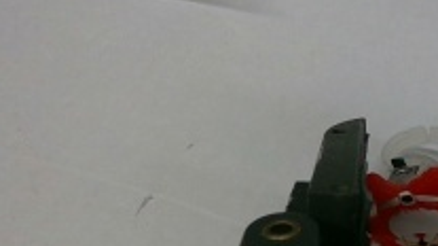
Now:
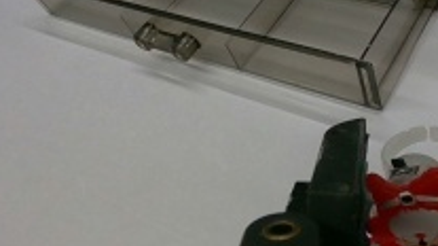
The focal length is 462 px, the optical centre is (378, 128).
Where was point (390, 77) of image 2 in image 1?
out of view
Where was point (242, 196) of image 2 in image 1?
[70, 88]
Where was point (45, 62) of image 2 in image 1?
out of view
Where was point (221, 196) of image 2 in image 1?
[42, 91]
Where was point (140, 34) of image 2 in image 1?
out of view
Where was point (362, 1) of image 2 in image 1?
out of view
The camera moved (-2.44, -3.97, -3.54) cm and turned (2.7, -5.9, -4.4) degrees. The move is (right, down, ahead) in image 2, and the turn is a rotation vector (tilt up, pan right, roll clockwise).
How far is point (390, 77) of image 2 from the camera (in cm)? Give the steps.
Match in image 1: out of view, so can't triangulate
Depth ≈ 20.7 cm
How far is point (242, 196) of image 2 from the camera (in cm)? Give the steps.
Match in image 1: (70, 88)
Lens distortion: small
With the camera's turn undone = (70, 88) rotated by (-2.7, 5.9, 4.4) degrees = (138, 91)
Parallax in y = 91 − 196 = -105 px
Pixels from centre = 91 − 128 = -37 px
Depth = (focal length × move down − pixels from centre × move ahead) ÷ parallax = (462 × (-3.97) − (-37) × (-3.54)) ÷ (-105) = (-1834.14 − 130.98) ÷ (-105) = -1965.12 ÷ (-105) = 18.7 cm
